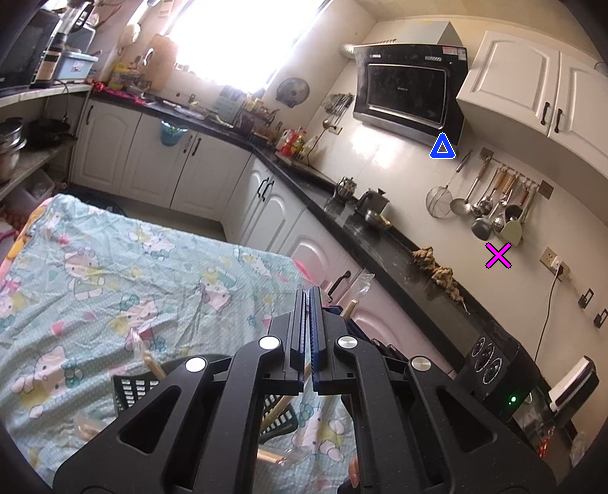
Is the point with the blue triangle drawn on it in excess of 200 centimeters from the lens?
no
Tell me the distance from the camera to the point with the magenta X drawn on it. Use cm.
76.3 centimeters
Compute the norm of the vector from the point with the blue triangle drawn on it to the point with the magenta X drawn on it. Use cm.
61.1 centimeters
